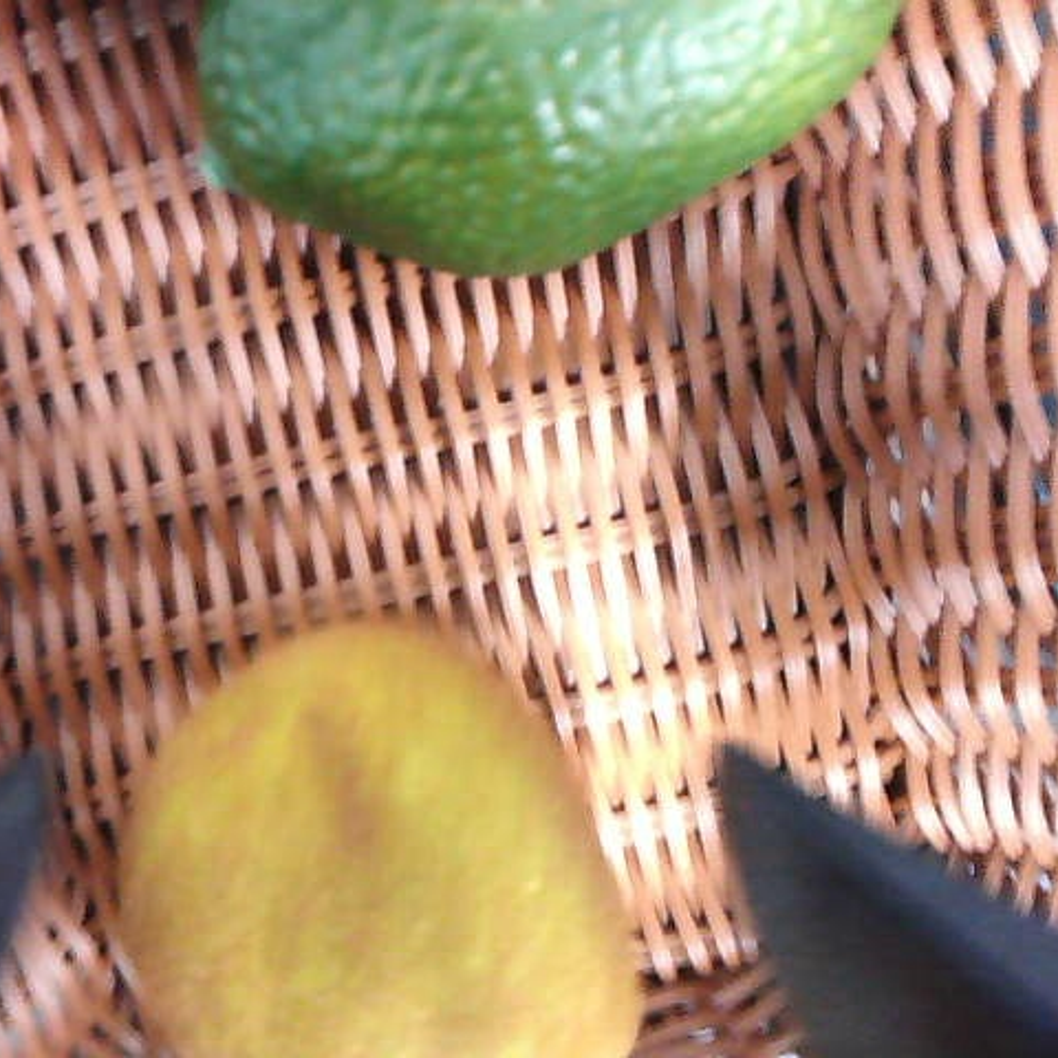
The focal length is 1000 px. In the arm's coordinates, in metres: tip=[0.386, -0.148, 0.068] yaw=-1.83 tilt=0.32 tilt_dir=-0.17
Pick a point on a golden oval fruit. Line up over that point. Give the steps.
Golden oval fruit: at (371, 860)
Spot straight below the gripper: (394, 770)
Error right in the image: about -0.003 m
Error up in the image: about -0.005 m
Image right, in the arm's axes = (cos(yaw), sin(yaw)) = (cos(-1.83), sin(-1.83)) = (-0.256, -0.967)
Image up, in the arm's axes = (-sin(yaw), cos(yaw)) = (0.967, -0.256)
Move = error right * image right + error up * image up = -0.003 * (-0.256, -0.967) + (-0.005) * (0.967, -0.256) = (-0.004, 0.004) m
Goal = tip + move = (0.386, -0.148) + (-0.004, 0.004) = (0.382, -0.144) m
Distance to move = sqrt((-0.004)^2 + 0.004^2) = 0.006 m
Lined up already (within 0.02 m)? 0.006 < 0.02, so yes
